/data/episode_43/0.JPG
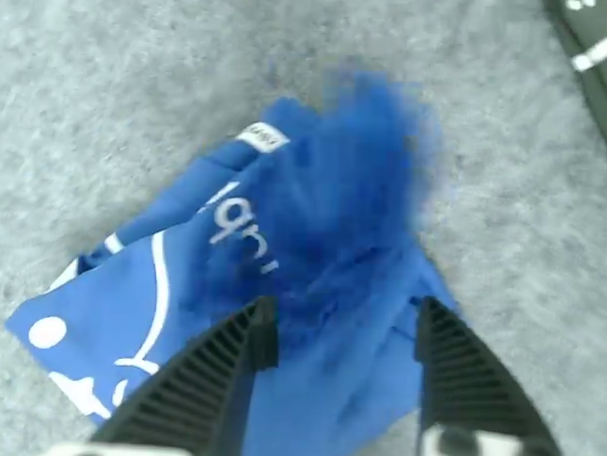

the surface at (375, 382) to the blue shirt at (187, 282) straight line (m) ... 0.085
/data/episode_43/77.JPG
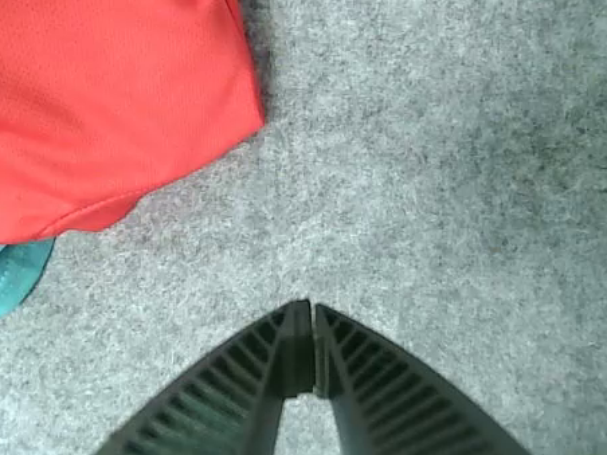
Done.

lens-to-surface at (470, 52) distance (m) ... 0.208
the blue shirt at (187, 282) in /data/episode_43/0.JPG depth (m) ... 0.166
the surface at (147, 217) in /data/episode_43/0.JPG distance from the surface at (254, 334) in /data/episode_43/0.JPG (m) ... 0.095
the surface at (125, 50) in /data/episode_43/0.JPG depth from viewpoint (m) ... 0.197
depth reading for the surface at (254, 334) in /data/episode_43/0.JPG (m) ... 0.117
